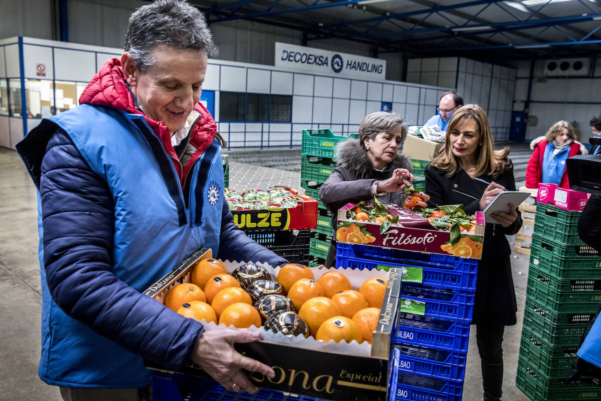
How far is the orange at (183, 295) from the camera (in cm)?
123.0
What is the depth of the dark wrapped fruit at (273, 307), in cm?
119.1
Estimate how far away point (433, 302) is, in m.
2.184
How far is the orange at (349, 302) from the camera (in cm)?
124.8
